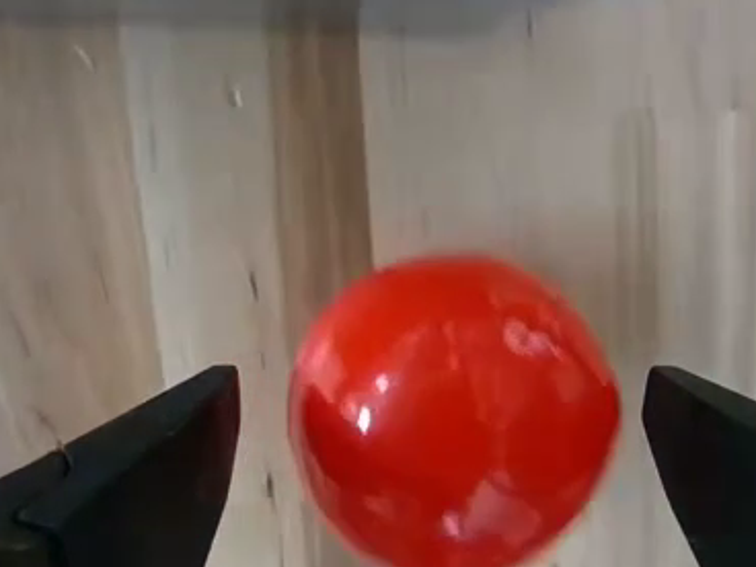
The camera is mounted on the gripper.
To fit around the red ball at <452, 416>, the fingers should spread 5.1 cm.
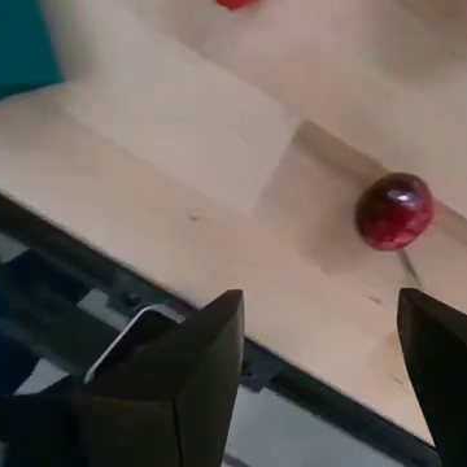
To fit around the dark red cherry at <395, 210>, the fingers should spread 2.4 cm.
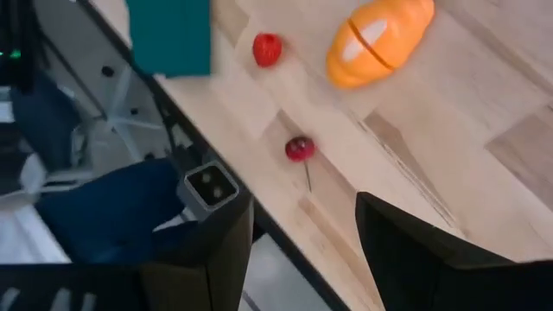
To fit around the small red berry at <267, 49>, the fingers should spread 2.2 cm.
